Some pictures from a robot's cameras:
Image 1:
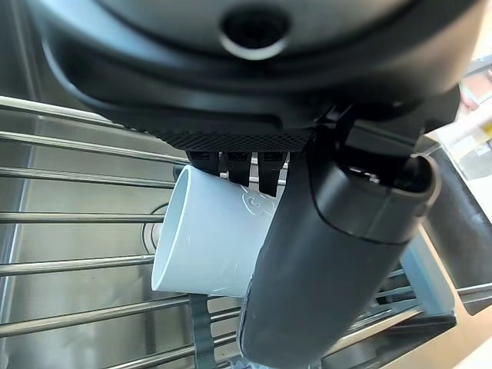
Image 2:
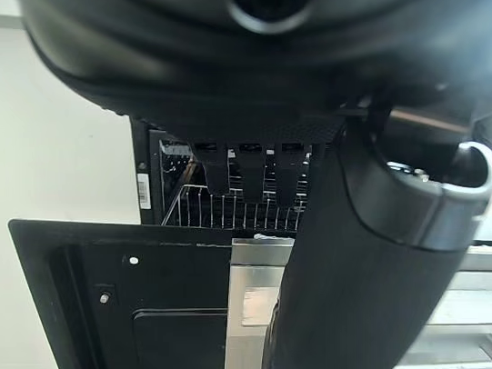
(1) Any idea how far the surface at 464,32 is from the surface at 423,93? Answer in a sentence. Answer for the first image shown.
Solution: They're about 1.2cm apart.
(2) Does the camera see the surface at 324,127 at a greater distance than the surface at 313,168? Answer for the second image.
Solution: No.
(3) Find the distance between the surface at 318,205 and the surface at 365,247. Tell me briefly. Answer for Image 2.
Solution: Just about 1.4cm.
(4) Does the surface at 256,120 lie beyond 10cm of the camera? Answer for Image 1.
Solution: No.
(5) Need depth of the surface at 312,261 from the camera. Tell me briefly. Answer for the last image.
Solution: 7.0cm, roughly.
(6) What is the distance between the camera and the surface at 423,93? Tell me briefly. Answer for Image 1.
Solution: 5.0cm, roughly.
